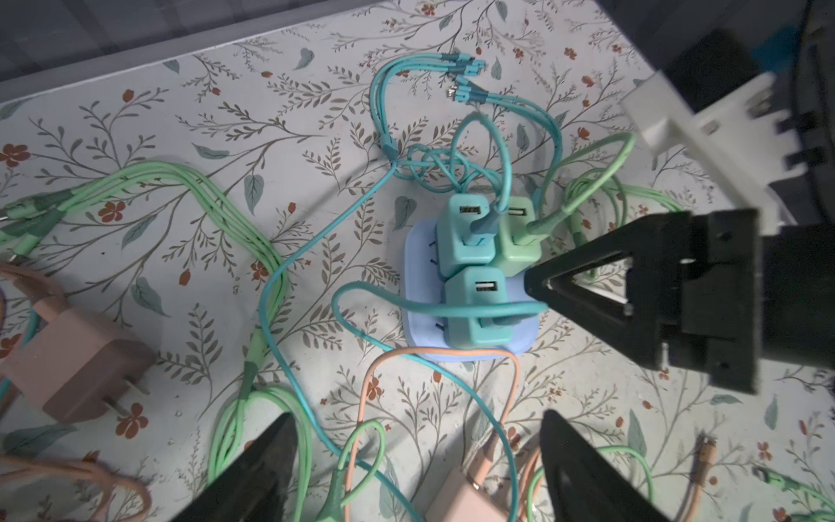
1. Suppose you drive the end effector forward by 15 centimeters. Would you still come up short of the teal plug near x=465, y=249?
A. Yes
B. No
B
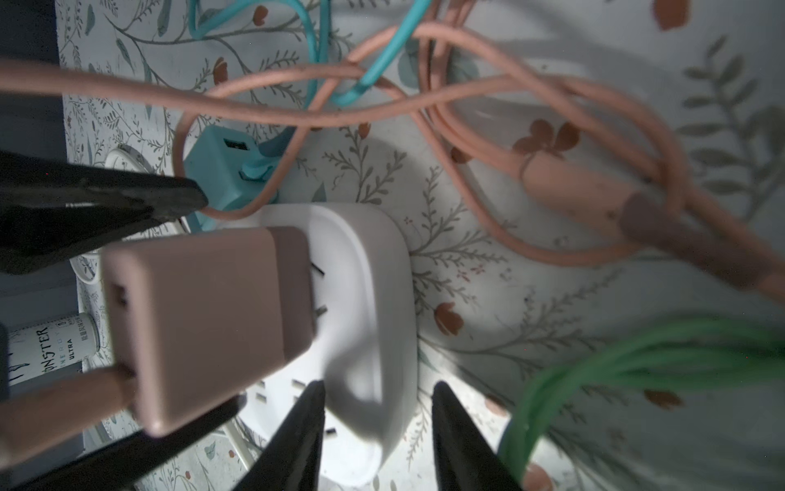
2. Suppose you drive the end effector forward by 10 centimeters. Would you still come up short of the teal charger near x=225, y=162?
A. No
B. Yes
A
